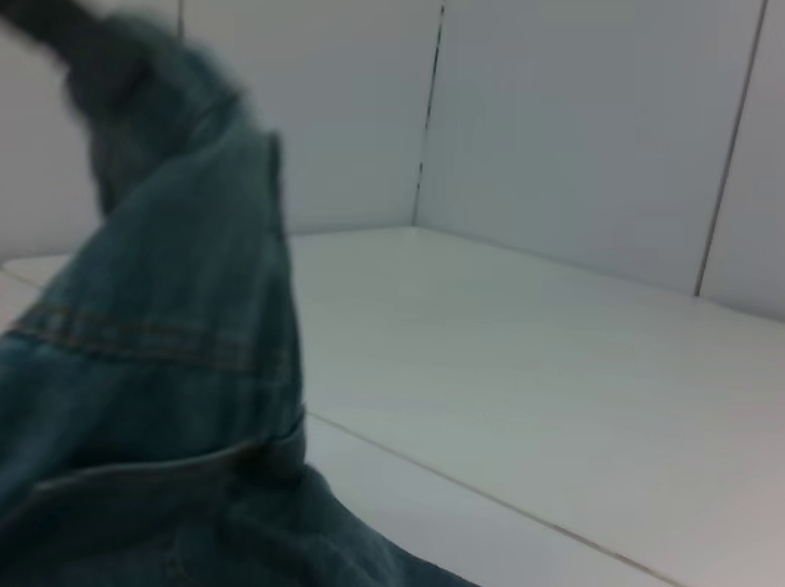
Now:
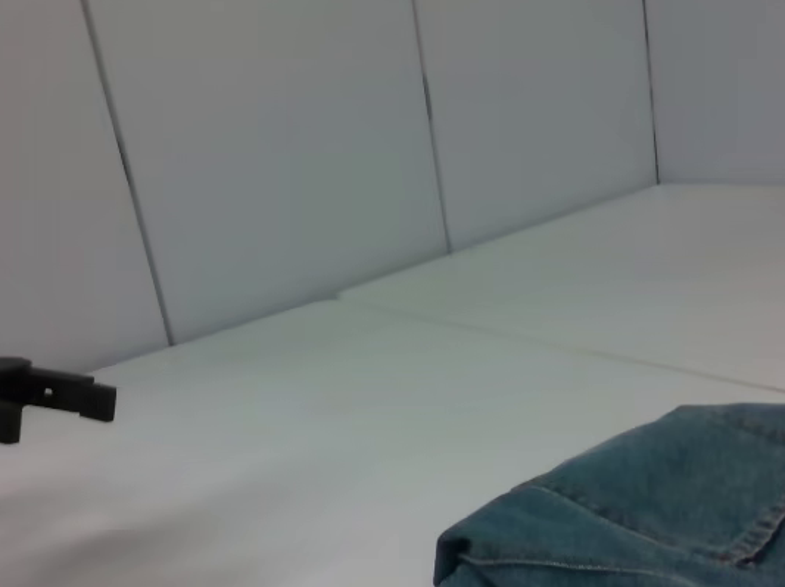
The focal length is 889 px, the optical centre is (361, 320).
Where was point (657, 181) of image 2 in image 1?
[412, 223]
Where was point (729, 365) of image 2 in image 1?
[506, 482]
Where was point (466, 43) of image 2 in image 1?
out of view
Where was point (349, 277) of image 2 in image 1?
[23, 243]
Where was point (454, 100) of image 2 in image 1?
[213, 57]
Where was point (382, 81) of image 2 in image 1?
[125, 0]
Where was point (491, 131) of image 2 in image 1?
[250, 110]
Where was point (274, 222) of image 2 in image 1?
out of view
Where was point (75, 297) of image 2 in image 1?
out of view
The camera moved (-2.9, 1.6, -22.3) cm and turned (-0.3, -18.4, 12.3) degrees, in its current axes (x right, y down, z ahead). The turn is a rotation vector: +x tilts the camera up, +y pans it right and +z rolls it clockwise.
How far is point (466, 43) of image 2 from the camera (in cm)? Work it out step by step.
Match in image 1: out of view, so can't triangulate
Estimated depth ≈ 110.3 cm
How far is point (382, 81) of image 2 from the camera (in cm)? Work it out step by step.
Match in image 1: (125, 0)
Lens distortion: small
Without the rotation = (125, 0) rotated by (0.3, 18.4, -12.3) degrees = (353, 34)
Shift in y = 34 - 81 = -47 px
Pixels from centre = 34 - 320 = -286 px
Depth = (focal length × move down - pixels from centre × move ahead) / shift = (889 × 1.6 - (-286) × (-22.3)) / (-47) = (1422.4 - 6377.8) / (-47) = -4955.4 / (-47) = 105.4 cm
